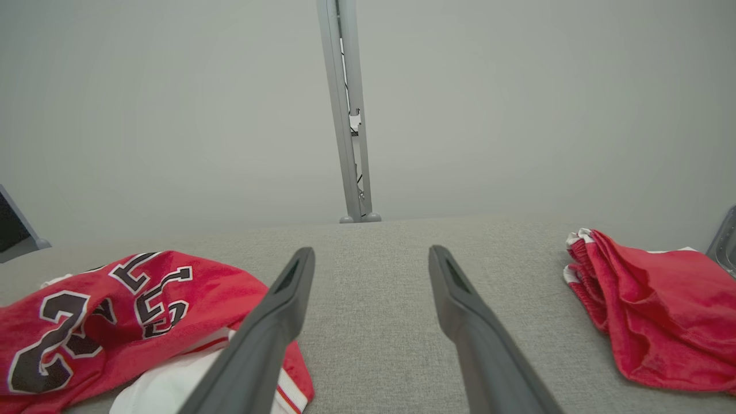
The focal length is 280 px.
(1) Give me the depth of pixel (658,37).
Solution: 20.6 in
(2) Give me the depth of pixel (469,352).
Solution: 2.8 in
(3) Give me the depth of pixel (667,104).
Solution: 22.8 in
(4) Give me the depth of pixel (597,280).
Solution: 10.0 in
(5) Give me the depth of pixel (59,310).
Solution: 7.7 in
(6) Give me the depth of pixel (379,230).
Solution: 16.7 in
